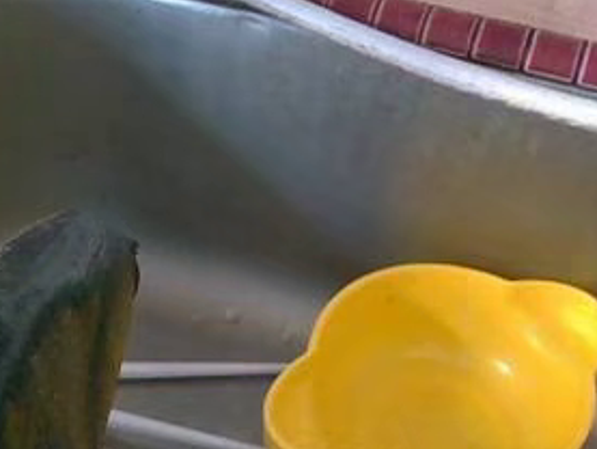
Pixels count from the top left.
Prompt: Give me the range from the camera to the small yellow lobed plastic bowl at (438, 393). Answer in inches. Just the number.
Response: 13.4

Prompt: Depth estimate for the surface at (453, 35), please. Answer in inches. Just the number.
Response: 12.4

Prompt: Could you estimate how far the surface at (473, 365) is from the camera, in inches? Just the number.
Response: 13.7

